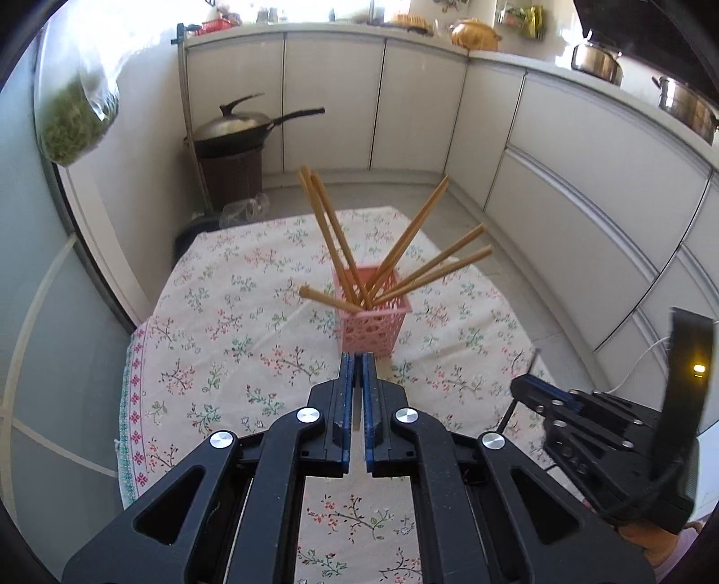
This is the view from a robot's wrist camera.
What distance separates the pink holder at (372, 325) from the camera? ~30.4 centimeters.
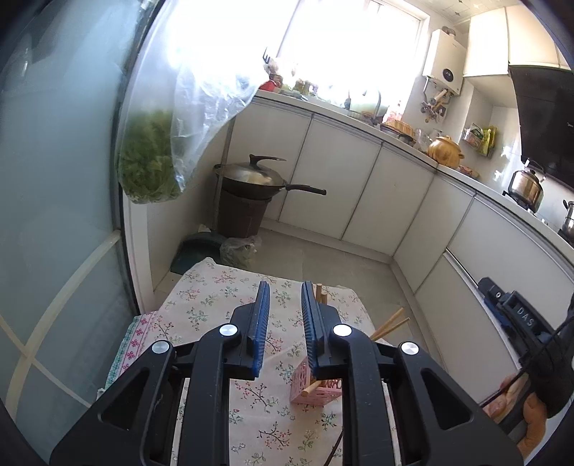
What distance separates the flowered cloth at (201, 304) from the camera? ~45.0 centimeters.
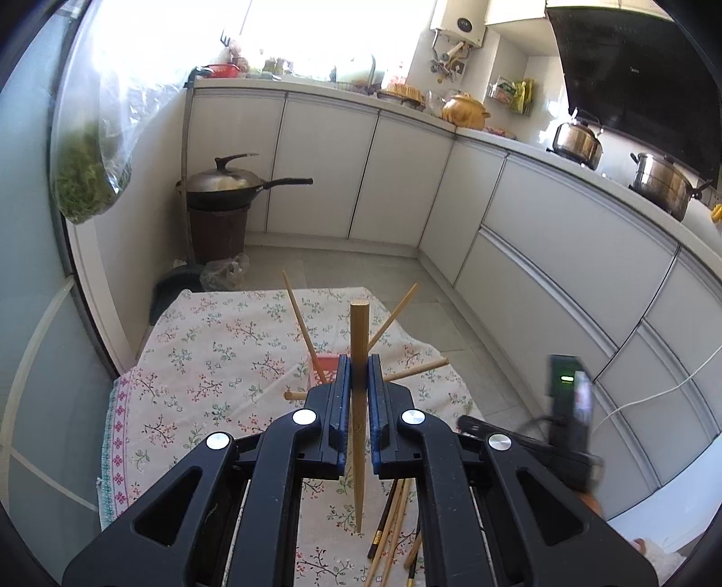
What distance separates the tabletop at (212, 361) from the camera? ~41.7 centimeters.
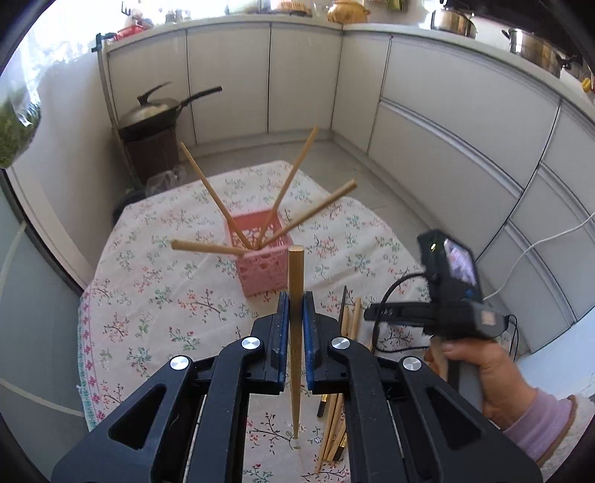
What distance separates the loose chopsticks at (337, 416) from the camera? ~21.9 centimeters.
